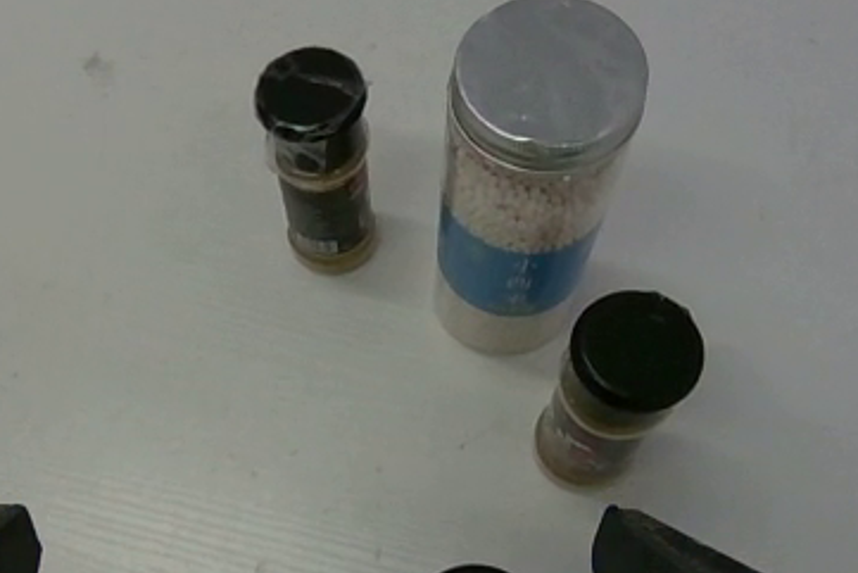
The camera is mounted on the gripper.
Comparing how far the black-lidded jar located at x=312, y=91 and the grey-lidded jar located at x=550, y=72 are from the camera, the nearer is the grey-lidded jar.
distance from the grey-lidded jar located at x=550, y=72 to the black lid located at x=635, y=345 is roughly 86 millimeters
The black-lidded jar located at x=312, y=91 is roughly 36 millimeters across.
The black lid located at x=635, y=345 is roughly 40 millimeters across.
Comparing the blue label and the black lid located at x=635, y=345, the smaller distance from the camera belongs to the black lid.
